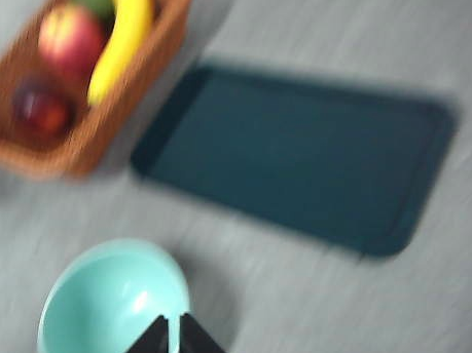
- L/R offset to the teal bowl at (111, 313) from the tips? (in cm) Number only. Count left as positive.
= 5
- What is the remaining forward travel for the fingers to reach the teal bowl at (111, 313)? (in cm) Number only.
= 24
